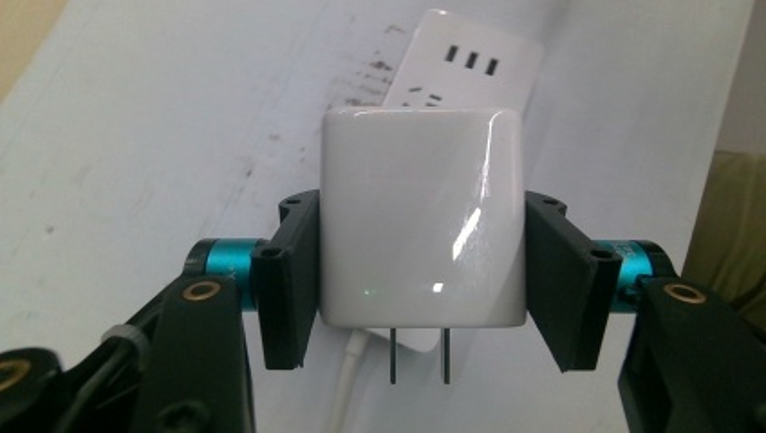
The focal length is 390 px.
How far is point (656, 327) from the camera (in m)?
0.064
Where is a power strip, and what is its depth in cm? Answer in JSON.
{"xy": [468, 67], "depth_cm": 25.7}
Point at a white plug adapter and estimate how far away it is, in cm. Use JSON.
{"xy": [421, 204], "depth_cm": 9.5}
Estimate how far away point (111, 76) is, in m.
0.304
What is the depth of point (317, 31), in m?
0.302
